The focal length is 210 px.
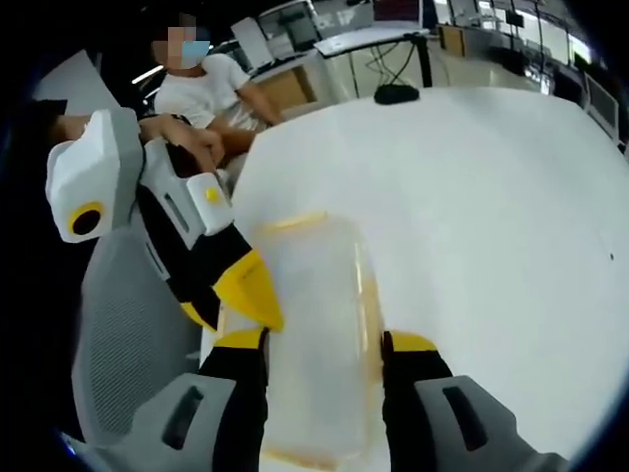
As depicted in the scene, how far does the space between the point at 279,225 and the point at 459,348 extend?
247 mm

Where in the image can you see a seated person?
(207, 90)

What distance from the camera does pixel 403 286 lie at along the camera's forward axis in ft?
0.577

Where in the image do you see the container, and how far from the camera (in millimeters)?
[318, 335], 182 millimeters

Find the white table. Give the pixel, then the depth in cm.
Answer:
(493,215), 17.0 cm

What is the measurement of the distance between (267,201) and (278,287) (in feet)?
0.473

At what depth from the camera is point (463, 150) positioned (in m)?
0.229

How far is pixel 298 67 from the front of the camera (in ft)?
4.880

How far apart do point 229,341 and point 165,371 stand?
0.776 ft

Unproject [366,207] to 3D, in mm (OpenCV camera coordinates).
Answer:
(60, -33, 238)

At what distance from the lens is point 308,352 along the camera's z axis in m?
0.176

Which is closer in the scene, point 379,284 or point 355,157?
point 379,284

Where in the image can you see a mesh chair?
[123,325]

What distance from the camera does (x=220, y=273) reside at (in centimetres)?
9.8

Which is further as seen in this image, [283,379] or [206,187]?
[283,379]

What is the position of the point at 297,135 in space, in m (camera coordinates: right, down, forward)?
(-0.036, -0.208, 0.403)

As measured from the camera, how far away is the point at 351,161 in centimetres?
29.4

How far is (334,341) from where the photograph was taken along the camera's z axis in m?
0.173

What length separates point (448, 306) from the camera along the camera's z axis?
150mm

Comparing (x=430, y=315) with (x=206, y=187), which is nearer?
(x=206, y=187)

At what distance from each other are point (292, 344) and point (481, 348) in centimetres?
17.5
